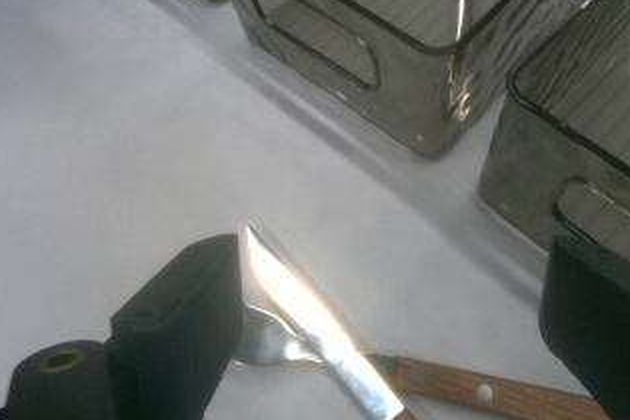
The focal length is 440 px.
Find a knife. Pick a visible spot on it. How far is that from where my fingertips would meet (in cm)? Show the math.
Where the fingertips would meet: at (385, 255), depth ≈ 11.2 cm
Knife: at (307, 309), depth ≈ 19.9 cm
Ahead = object depth - fingertip depth = 19.9 - 11.2 = 8.7 cm
Right of the fingertips ≈ -2.9 cm
Down from the fingertips ≈ 3.0 cm
Total distance = sqrt(ahead^2 + right^2 + down^2) = sqrt(8.7^2 + (-2.9)^2 + 3.0^2) = 9.6 cm
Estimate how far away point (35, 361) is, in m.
0.06
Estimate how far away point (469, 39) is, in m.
0.15
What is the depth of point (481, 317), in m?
0.19
